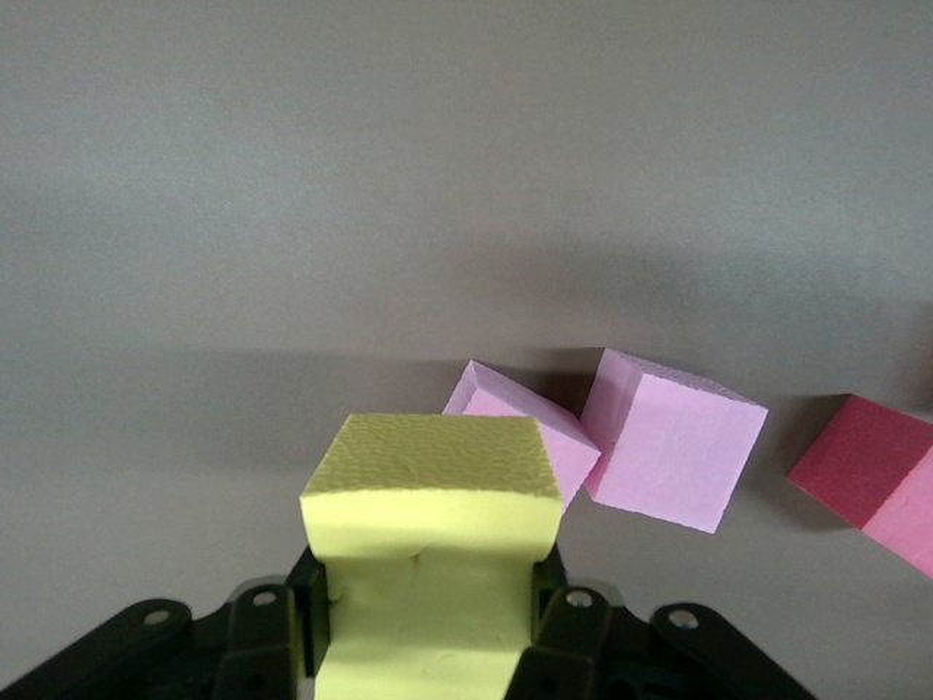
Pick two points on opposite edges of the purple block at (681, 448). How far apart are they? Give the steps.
Actual size ≈ 7.8 cm
Edge pixels: (581, 418), (741, 467)
Size in the image = √((741 - 581)² + (467 - 418)²) = 167 px
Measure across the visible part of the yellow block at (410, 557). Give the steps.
Actual size ≈ 5.3 cm
Edge pixels: (318, 557), (543, 557)
Size in the image = 543 - 318 = 225 px
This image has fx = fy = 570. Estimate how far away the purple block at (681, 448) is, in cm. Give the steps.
Distance = focal length × actual size / size in the image = 570 × 7.8 / 167 = 26.6 cm
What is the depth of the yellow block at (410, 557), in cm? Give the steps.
Distance = focal length × actual size / size in the image = 570 × 5.3 / 225 = 13.4 cm
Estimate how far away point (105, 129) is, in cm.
26.8
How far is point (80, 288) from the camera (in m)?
0.28
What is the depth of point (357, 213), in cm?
28.1
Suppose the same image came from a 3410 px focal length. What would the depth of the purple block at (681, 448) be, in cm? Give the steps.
Distance = focal length × actual size / size in the image = 3410 × 7.8 / 167 = 159.3 cm
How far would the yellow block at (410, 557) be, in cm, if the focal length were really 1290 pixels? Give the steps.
Distance = focal length × actual size / size in the image = 1290 × 5.3 / 225 = 30.4 cm
